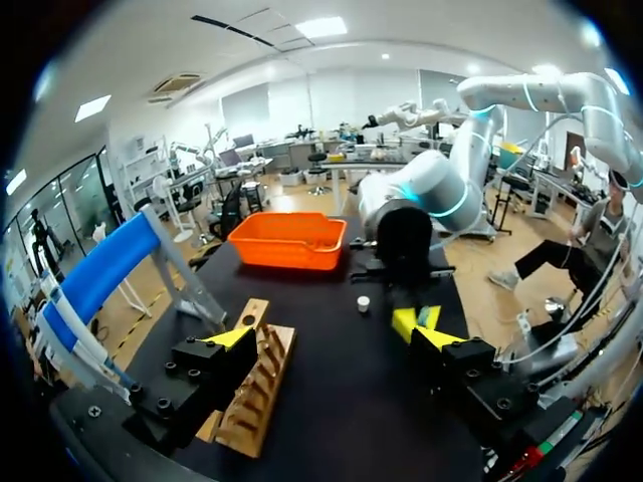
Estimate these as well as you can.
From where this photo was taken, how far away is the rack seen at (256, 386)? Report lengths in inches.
9.1 inches or so.
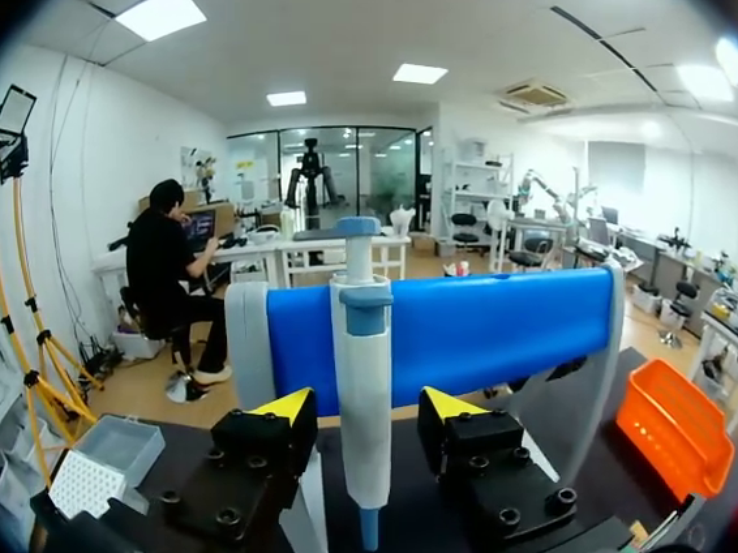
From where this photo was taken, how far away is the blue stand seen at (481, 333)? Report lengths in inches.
5.7 inches or so.
